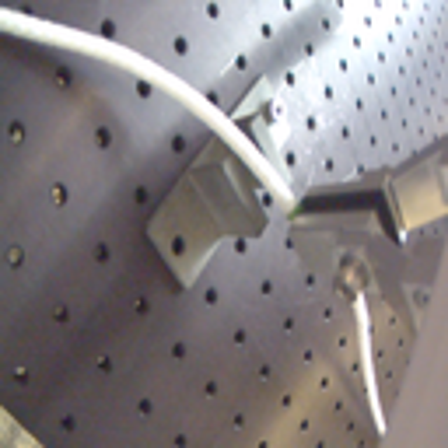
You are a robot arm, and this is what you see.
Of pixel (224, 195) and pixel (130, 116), pixel (224, 195) is higher.
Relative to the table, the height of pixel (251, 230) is 26 mm.
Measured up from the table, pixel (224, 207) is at 16 mm.
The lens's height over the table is 145 mm.
